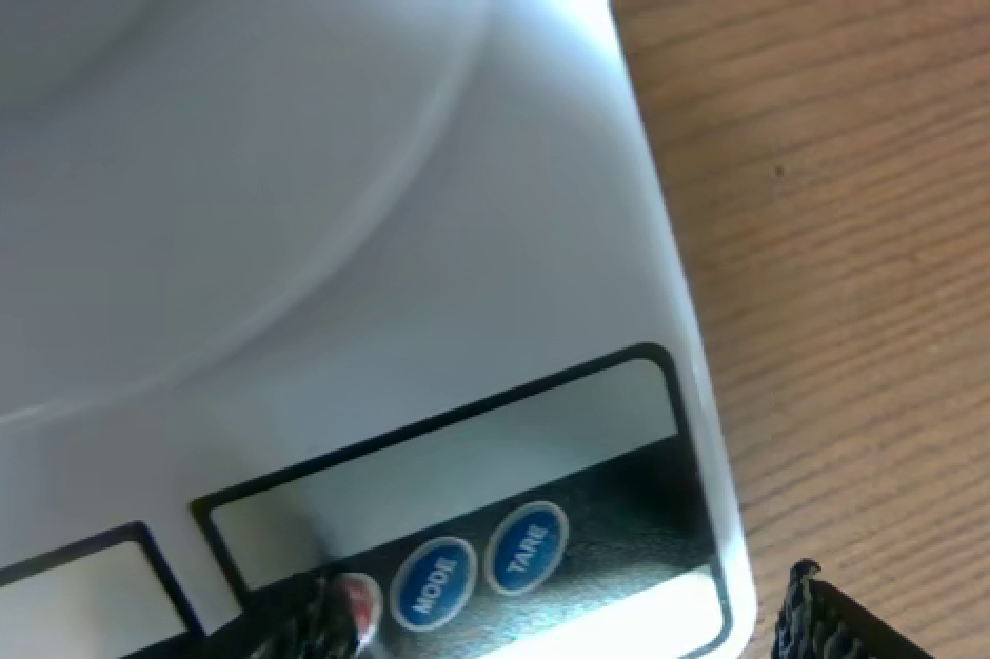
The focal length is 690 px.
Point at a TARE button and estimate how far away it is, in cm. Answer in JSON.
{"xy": [527, 546], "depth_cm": 10.1}
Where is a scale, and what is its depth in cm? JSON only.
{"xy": [293, 329], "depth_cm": 8.6}
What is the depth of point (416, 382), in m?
0.091
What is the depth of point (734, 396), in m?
0.126
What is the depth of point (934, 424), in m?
0.137
